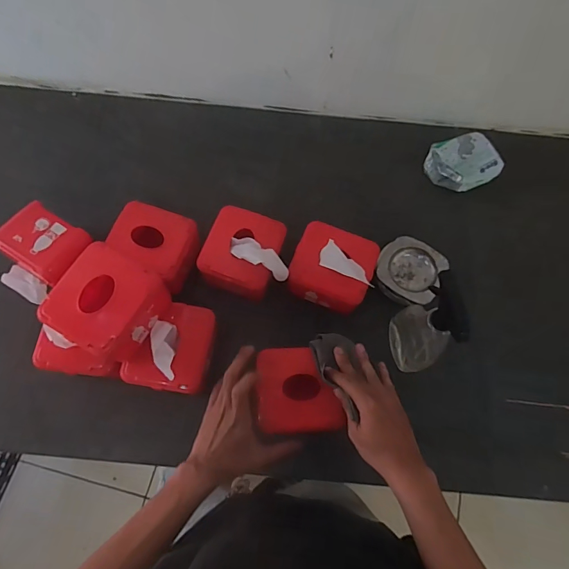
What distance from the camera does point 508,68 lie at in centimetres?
75.0

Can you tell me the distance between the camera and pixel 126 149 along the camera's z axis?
77.1cm

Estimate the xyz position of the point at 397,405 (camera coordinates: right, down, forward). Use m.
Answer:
(0.148, 0.158, 0.525)

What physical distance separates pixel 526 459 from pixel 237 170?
2.389 ft

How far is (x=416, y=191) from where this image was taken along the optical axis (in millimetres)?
792

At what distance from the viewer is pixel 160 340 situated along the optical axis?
1.860 ft

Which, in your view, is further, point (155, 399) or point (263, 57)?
point (263, 57)

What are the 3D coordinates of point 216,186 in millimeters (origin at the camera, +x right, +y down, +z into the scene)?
(-139, -199, 819)

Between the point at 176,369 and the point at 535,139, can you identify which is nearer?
the point at 176,369

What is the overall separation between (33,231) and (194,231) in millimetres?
236

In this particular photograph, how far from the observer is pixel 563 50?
2.342ft

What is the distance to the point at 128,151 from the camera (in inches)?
30.31

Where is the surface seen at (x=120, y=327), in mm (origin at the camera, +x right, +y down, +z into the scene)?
(-205, 53, 504)

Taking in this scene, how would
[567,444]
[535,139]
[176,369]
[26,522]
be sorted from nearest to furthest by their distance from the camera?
[176,369]
[567,444]
[535,139]
[26,522]

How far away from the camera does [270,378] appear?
1.918 feet

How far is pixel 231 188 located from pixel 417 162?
0.38 meters

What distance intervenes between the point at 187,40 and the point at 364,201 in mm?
485

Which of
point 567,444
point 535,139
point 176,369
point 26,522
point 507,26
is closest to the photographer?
point 176,369

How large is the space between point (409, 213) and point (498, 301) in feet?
0.75

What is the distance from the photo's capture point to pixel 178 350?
0.58 m

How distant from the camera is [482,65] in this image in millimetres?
758

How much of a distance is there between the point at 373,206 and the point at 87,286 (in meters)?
0.53

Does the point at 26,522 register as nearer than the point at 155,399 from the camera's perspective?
No
